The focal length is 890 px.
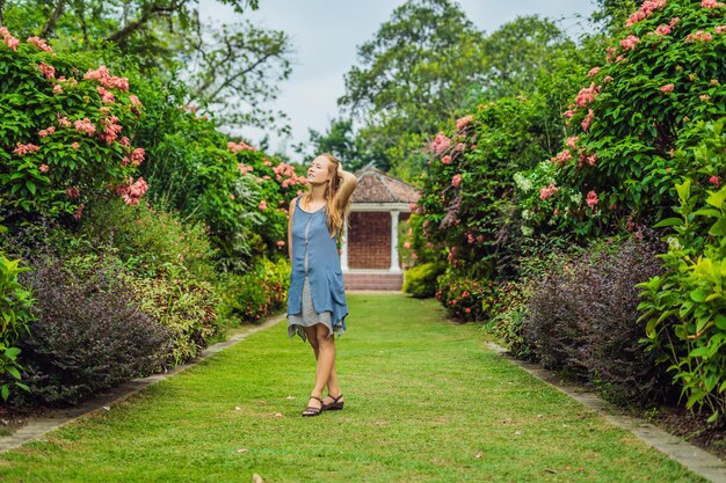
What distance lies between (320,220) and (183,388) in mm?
2279

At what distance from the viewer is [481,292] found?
16.0 metres

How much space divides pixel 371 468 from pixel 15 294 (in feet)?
8.49

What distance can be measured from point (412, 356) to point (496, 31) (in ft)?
126

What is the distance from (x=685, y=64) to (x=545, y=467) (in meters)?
4.74

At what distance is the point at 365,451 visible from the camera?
5406mm

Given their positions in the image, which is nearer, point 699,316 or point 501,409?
point 699,316

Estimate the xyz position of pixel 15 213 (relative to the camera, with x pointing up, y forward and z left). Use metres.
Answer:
(0.29, 9.41, 3.66)

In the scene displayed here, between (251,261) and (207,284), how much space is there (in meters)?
8.24

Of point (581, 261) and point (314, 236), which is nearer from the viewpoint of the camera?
point (314, 236)

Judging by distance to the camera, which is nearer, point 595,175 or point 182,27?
point 595,175

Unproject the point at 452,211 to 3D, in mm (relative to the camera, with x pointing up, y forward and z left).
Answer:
(551, 16344, -1643)

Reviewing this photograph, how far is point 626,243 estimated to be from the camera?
7.60 m

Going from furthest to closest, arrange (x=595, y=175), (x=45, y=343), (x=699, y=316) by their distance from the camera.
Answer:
(x=595, y=175)
(x=45, y=343)
(x=699, y=316)

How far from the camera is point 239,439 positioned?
576 centimetres

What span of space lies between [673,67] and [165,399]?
5.41m

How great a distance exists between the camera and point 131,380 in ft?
26.9

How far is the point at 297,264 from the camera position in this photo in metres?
6.92

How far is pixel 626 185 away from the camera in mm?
8023

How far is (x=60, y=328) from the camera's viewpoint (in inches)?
255

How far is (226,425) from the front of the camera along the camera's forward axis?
626 cm

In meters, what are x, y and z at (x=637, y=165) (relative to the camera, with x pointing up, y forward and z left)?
(0.68, 7.91, -2.43)

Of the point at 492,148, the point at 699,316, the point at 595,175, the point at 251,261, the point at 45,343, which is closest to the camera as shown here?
the point at 699,316
